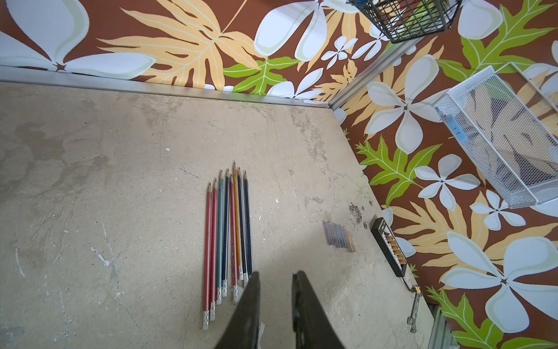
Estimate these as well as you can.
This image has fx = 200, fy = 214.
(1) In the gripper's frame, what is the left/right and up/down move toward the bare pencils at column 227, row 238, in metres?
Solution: 0.077 left and 0.135 down
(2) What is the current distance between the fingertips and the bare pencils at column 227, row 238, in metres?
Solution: 0.226
